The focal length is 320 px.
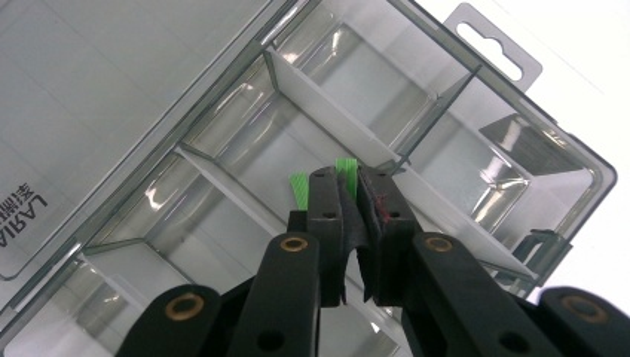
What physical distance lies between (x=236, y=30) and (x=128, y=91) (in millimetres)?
60

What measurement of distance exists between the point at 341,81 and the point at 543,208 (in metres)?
0.107

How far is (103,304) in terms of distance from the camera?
14.7 centimetres

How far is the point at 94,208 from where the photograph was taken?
0.148 m

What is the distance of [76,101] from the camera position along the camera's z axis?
152 mm

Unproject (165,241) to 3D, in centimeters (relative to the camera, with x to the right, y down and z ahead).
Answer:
(-7.0, 2.9, 14.9)

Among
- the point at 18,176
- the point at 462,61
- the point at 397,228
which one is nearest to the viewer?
the point at 397,228

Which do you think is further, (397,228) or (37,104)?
(37,104)

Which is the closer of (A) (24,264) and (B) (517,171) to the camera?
(A) (24,264)

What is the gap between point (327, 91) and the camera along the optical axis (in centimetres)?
15.7

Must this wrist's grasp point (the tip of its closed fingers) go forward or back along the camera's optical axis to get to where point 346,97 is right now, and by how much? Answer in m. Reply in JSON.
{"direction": "forward", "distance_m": 0.043}

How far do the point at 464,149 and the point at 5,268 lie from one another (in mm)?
204

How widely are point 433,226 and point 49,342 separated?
0.610 ft

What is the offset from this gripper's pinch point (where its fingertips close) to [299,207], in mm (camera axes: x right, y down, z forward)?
(-17, 6, 33)

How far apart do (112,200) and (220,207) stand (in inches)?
1.85

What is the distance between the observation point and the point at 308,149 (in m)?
0.154

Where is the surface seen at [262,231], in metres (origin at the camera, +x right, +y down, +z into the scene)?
(-0.025, 0.025, 0.151)

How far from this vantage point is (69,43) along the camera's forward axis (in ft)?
0.504

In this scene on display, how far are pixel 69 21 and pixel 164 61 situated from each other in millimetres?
50

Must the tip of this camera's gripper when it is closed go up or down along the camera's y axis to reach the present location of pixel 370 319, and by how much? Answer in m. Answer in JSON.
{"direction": "down", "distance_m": 0.057}

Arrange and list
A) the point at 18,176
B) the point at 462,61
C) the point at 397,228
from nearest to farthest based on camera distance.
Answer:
the point at 397,228 → the point at 462,61 → the point at 18,176

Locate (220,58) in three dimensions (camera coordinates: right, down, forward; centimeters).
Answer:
(-4.6, -5.8, 15.5)

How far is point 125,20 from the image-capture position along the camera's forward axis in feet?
0.510

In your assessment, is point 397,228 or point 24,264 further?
point 24,264

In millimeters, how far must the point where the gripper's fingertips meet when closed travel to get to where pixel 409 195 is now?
45

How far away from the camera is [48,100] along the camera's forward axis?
0.151 m

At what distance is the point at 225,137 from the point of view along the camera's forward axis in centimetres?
15.3
